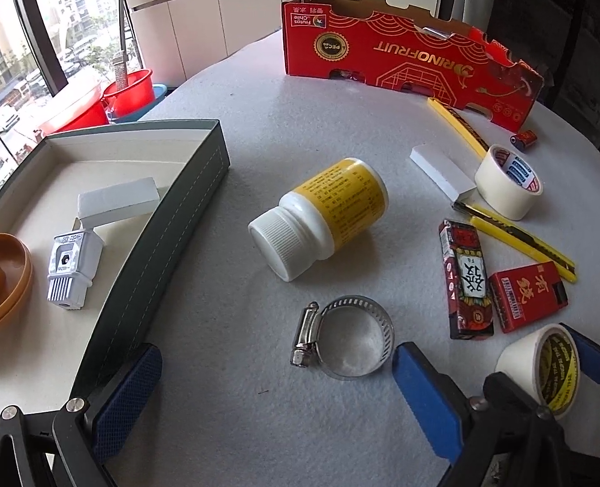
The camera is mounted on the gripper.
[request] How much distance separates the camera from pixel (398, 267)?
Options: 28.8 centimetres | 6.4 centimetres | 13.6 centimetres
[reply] 13.6 centimetres
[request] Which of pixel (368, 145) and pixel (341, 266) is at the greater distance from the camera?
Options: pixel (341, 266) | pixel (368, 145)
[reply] pixel (368, 145)
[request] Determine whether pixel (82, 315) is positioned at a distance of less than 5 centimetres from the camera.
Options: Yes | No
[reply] No
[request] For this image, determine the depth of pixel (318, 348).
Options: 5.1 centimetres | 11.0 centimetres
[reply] 11.0 centimetres
